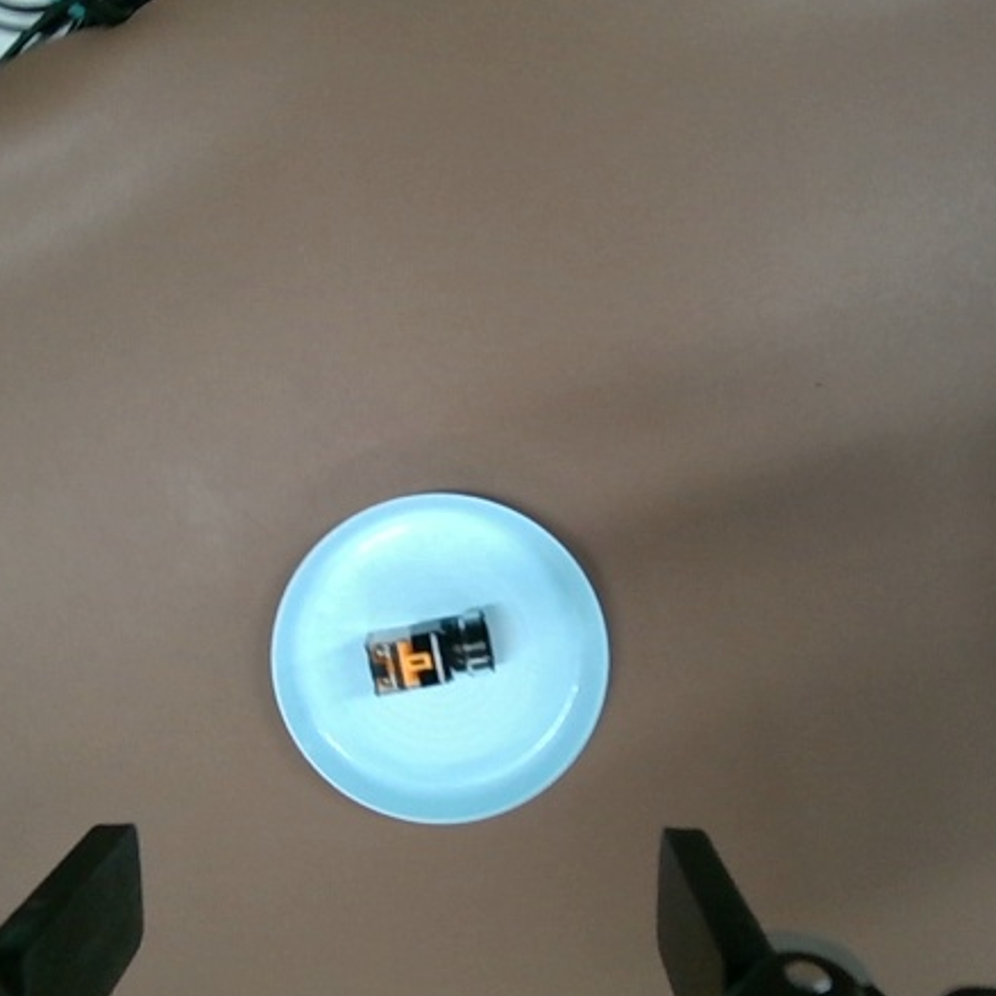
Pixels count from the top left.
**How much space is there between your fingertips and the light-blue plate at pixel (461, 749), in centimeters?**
The light-blue plate at pixel (461, 749) is located 34.1 centimeters from the end effector's fingertips.

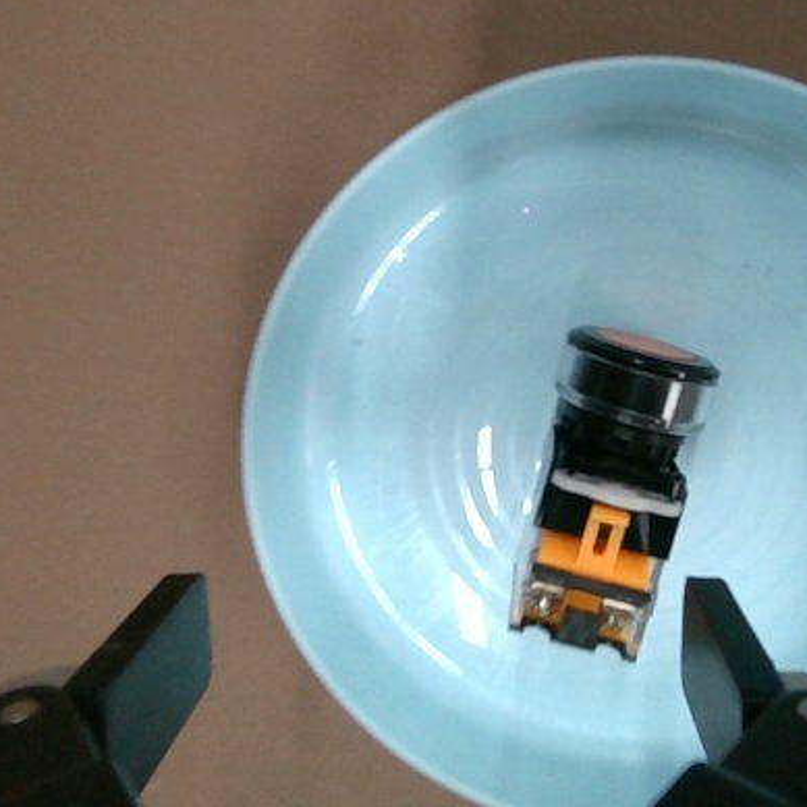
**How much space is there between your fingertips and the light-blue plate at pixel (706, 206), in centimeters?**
The light-blue plate at pixel (706, 206) is located 10.7 centimeters from the end effector's fingertips.

